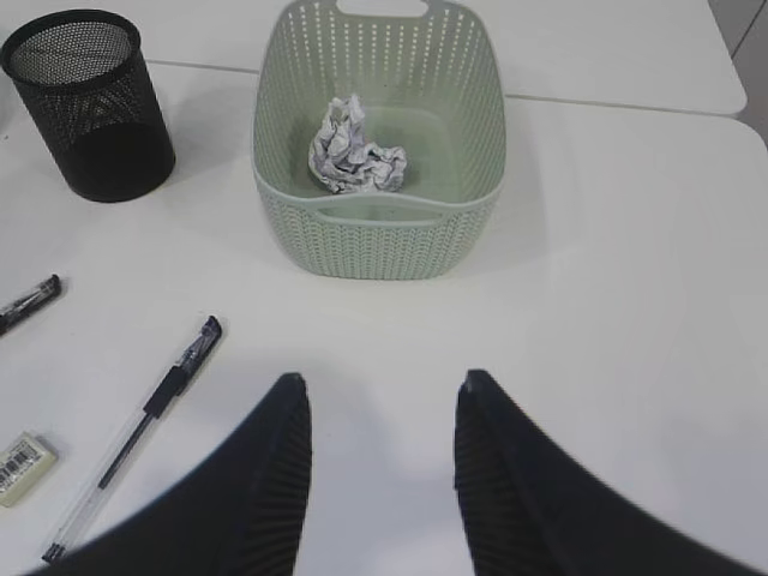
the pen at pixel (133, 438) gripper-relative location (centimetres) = left: 13.4, down: 14.9 and forward: 16.2
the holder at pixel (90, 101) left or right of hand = left
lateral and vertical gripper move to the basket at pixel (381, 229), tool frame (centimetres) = right: 0.4 and down: 4.6
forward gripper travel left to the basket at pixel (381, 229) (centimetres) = 21.1
